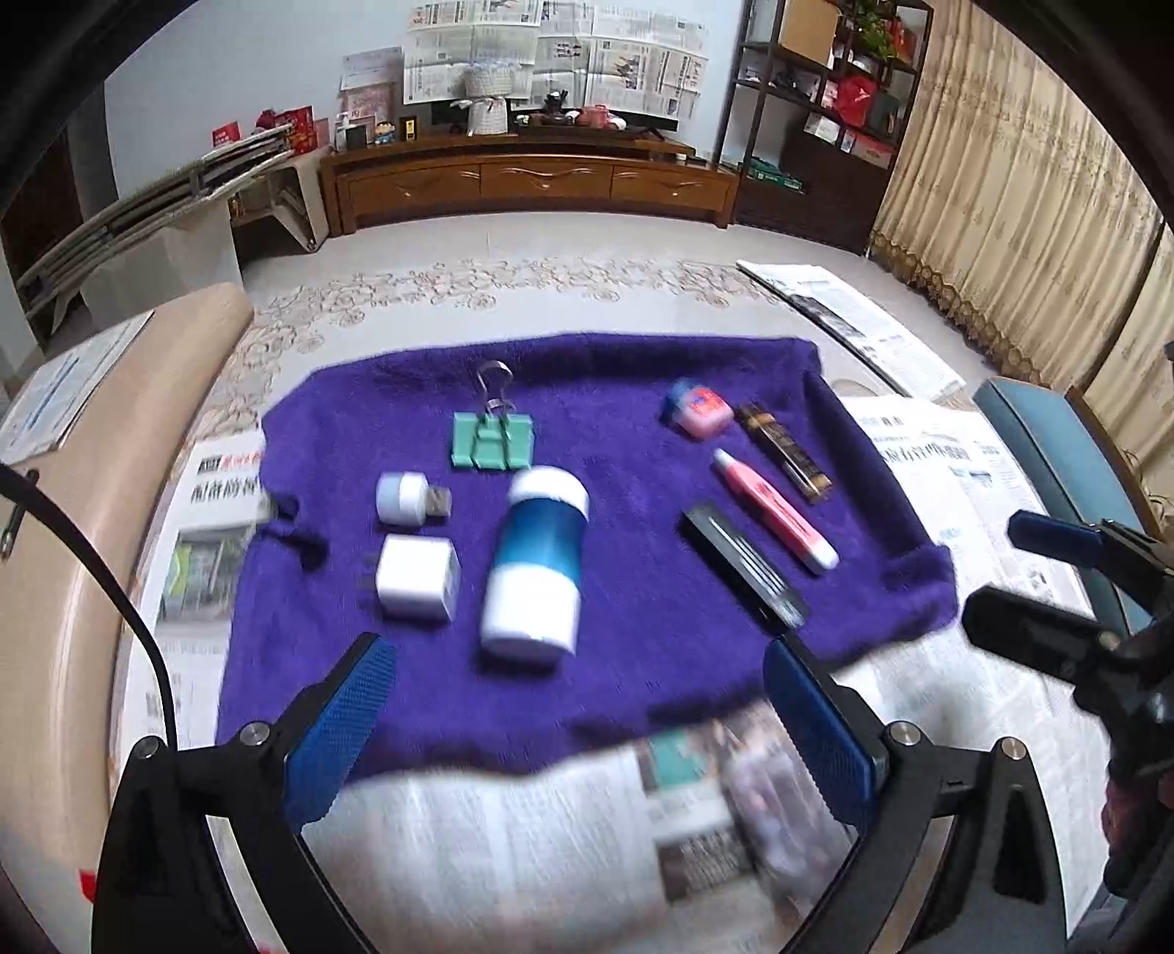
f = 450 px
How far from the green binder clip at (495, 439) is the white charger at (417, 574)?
9.0 cm.

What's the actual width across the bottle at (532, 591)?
3.3 cm.

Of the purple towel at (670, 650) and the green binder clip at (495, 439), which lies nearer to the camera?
The purple towel.

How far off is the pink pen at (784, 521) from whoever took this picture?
21.8 cm.

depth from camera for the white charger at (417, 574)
16.9 cm.

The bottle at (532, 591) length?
8.2 cm.

